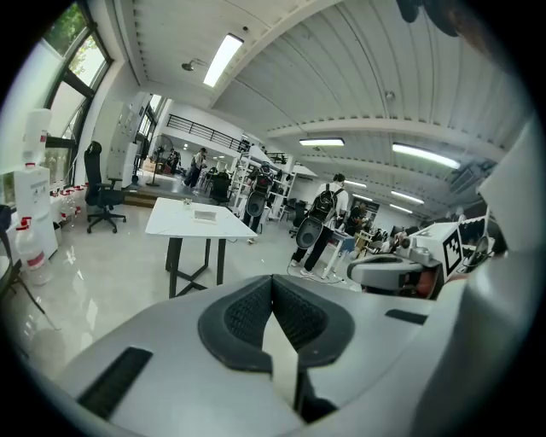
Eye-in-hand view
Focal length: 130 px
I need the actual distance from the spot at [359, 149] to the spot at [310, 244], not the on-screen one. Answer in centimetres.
Just about 303.4 cm.
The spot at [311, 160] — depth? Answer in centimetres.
The spot at [311, 160] sits about 482.9 cm away.
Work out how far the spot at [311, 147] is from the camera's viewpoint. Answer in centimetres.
Close to 398.2 cm.
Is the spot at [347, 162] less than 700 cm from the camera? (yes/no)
yes
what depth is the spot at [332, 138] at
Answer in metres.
About 2.341 m from the camera.
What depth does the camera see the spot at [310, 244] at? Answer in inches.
Around 73.8 in.
